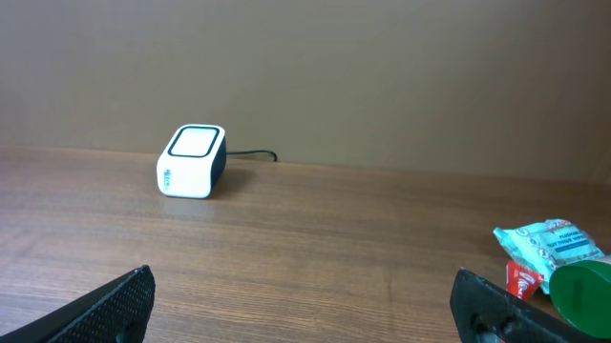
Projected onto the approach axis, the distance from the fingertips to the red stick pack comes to seven inches.
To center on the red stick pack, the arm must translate right.
